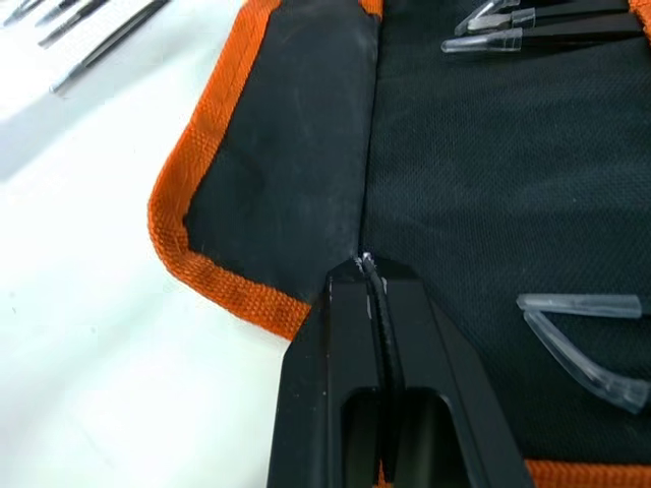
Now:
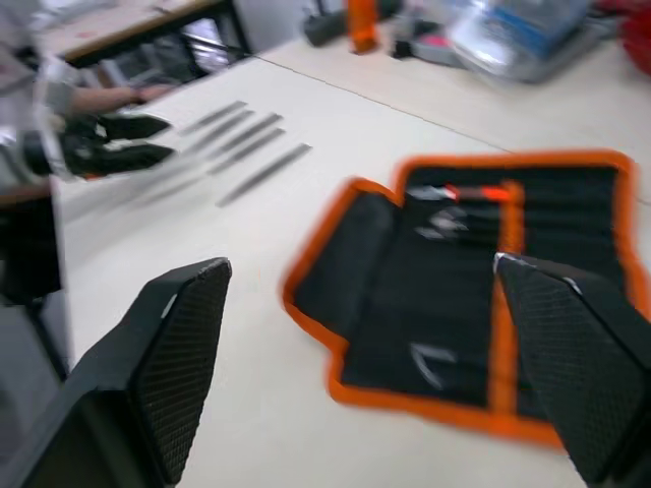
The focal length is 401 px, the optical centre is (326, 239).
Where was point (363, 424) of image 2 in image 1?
out of view
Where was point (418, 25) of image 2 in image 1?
out of view
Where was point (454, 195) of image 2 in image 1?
out of view
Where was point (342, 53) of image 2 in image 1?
out of view
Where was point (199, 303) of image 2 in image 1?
on the gripper
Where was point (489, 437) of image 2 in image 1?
out of view
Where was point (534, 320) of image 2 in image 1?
on the gripper
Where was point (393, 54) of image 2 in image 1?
out of view
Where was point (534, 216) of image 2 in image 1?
out of view
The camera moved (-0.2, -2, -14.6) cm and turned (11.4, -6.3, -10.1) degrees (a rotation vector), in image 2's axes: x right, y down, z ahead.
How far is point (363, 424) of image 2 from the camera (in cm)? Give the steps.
In image 1: out of view, so can't triangulate
Depth by eye ≈ 20.3 cm
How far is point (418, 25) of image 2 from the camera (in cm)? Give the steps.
In image 1: out of view, so can't triangulate
Depth by eye ≈ 58.2 cm
